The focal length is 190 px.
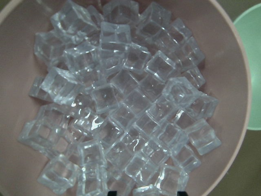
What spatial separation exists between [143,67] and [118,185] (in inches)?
4.42

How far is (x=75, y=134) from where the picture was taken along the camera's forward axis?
17.1cm

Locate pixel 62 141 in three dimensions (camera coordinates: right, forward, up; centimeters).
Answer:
(-6.1, 16.8, -4.0)

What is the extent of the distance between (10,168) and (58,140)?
0.04 metres

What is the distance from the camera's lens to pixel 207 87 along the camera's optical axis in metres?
0.18

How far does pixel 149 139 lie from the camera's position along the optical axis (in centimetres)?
18.1

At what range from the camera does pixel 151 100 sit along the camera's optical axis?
0.18m

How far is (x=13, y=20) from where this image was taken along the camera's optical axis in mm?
113

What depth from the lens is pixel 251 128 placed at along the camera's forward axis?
21.1 cm

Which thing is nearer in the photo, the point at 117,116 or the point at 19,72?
the point at 19,72

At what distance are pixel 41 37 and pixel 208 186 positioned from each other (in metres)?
0.18

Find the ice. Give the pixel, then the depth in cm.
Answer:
[122,110], 17.7 cm

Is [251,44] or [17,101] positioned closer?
[17,101]

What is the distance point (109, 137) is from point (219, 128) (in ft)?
0.34

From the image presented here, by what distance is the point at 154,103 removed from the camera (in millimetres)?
179

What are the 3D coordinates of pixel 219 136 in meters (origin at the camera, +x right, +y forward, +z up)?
(0.082, 0.174, -0.036)

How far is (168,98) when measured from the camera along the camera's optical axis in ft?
0.59
